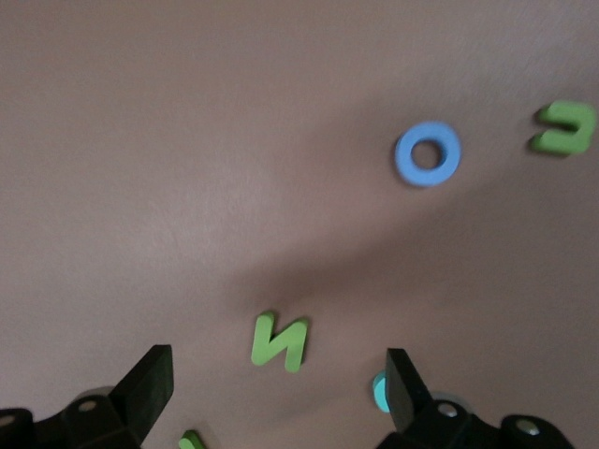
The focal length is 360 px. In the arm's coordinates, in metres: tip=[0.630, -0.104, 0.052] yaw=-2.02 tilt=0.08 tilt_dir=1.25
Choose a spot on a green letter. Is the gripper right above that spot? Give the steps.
Green letter: pixel (292, 339)
Spot straight below the gripper: (291, 327)
Gap right in the picture ≈ 0.000 m
Gap up in the picture ≈ -0.007 m
Picture right, in the arm's axes = (cos(yaw), sin(yaw)) = (cos(-2.02), sin(-2.02)) = (-0.434, -0.901)
Picture up, in the arm's axes = (-sin(yaw), cos(yaw)) = (0.901, -0.434)
Move = gap right × picture right + gap up × picture up = 0.000 × (-0.434, -0.901) + (-0.007) × (0.901, -0.434) = (-0.006, 0.003) m
Target = tip + move = (0.630, -0.104) + (-0.006, 0.003) = (0.624, -0.101) m
Distance to move = √((-0.006)² + 0.003²) = 0.007 m
Lined up (within 0.02 m)? 0.007 < 0.02, so yes
